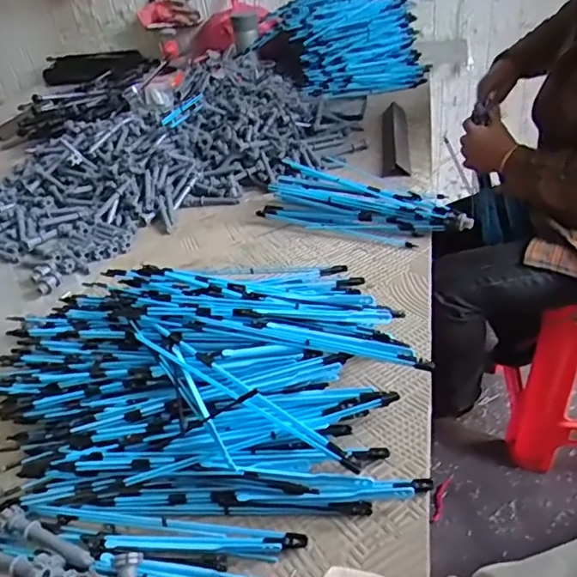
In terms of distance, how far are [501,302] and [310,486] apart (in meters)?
0.725

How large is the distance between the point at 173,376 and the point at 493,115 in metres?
0.731

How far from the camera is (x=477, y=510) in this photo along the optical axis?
3.977 feet

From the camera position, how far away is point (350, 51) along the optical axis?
1.298m

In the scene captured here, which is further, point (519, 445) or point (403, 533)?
point (519, 445)

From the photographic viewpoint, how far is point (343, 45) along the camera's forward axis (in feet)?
4.286

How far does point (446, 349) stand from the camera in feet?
3.615

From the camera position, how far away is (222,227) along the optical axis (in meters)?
0.878

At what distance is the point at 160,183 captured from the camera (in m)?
0.957

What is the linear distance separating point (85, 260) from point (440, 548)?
2.954 ft

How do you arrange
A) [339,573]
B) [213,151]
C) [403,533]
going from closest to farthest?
[339,573] → [403,533] → [213,151]

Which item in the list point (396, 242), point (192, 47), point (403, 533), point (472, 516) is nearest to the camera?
point (403, 533)

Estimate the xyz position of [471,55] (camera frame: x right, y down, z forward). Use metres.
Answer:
(0.473, -0.601, 1.444)

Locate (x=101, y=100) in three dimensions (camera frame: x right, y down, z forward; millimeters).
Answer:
(-406, -409, 1215)

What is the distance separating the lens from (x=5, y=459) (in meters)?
0.543

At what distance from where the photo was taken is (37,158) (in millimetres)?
1092

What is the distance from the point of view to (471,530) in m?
1.187

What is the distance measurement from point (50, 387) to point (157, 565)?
0.697 ft

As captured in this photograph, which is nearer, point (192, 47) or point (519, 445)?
point (519, 445)

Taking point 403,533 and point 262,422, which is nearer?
point 403,533

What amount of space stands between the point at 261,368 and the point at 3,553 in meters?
0.258

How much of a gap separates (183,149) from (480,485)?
3.160ft

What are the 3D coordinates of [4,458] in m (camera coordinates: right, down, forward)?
(-0.277, 0.166, 0.546)
